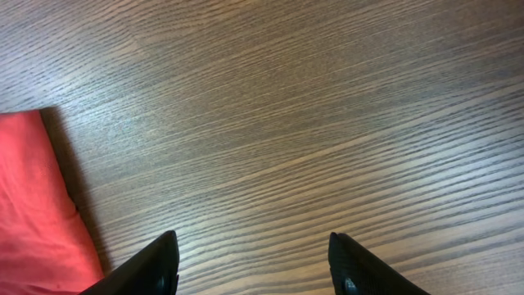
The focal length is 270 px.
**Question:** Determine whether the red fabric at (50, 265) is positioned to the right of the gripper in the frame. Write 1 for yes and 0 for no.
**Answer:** 0

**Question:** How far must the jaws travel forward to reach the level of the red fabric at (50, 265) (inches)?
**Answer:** 4.4 in

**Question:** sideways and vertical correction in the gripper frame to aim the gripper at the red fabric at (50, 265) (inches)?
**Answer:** left by 8.0 in / down by 5.5 in

